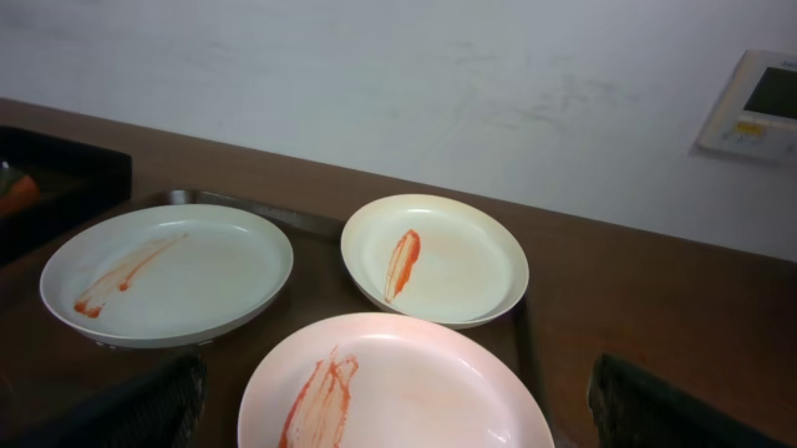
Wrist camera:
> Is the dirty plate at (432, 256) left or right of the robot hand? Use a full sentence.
Compared with the jaws, the dirty plate at (432, 256) is off to the right.
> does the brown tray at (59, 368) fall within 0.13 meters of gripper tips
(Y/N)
N.
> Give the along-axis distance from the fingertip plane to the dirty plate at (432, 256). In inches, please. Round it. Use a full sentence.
In the pointing direction, the distance still to close between the jaws and the dirty plate at (432, 256) is 12 inches.
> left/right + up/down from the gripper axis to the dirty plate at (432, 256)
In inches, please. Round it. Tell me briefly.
Move the gripper 1 inch right and 5 inches down.
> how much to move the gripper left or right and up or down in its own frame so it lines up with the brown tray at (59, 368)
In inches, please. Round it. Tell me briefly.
Move the gripper 9 inches left and 5 inches down.
